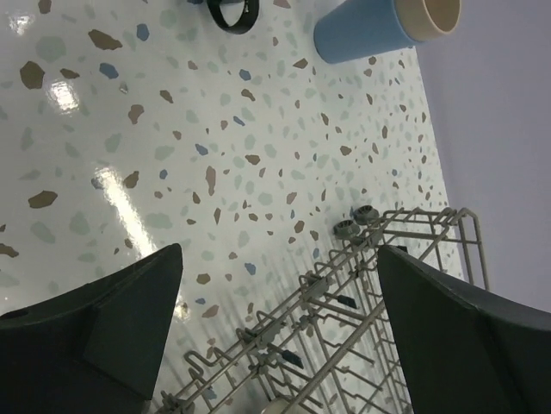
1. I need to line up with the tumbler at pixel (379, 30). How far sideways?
right 10.8 centimetres
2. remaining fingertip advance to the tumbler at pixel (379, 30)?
about 30.9 centimetres
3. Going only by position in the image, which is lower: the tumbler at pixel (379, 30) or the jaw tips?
the jaw tips
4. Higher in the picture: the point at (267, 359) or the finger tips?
the finger tips
